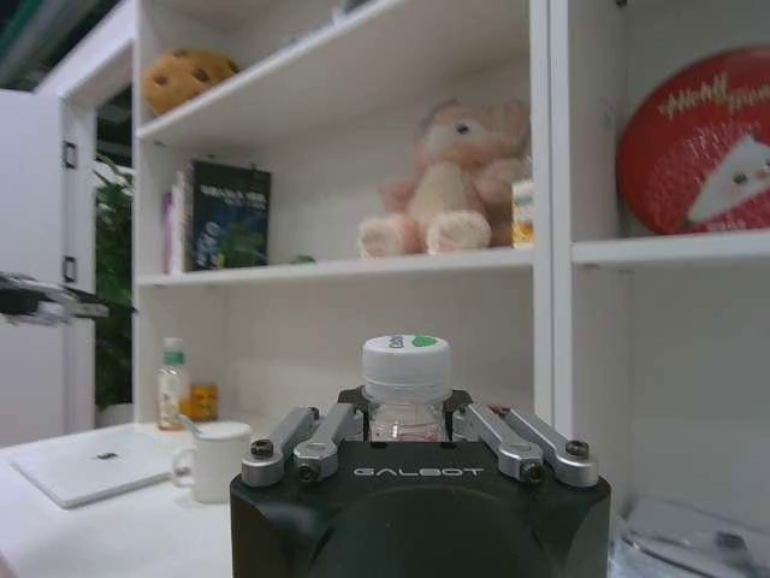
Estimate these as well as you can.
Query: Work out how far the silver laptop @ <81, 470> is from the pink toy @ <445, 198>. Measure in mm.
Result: 755 mm
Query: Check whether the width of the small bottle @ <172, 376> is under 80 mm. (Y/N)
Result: Y
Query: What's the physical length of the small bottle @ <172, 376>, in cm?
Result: 20.0 cm
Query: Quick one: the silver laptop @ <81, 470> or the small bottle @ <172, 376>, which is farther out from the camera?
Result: The small bottle
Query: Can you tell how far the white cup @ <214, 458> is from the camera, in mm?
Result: 677 mm
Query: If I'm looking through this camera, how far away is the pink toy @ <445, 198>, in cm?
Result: 68.8 cm
